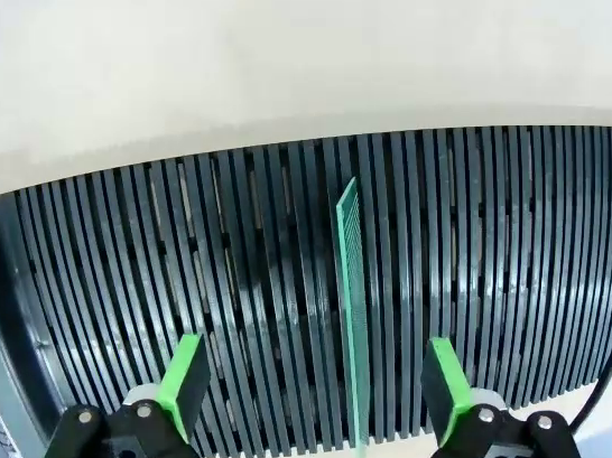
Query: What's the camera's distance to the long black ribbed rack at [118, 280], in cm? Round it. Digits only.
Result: 19
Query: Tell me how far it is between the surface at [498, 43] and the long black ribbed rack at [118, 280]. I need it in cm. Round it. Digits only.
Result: 24
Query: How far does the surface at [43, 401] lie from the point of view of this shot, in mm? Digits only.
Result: 185
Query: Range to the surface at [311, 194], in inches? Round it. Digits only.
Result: 7
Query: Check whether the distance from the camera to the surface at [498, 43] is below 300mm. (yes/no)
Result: Yes.
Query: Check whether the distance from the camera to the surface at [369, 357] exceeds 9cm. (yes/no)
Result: Yes.
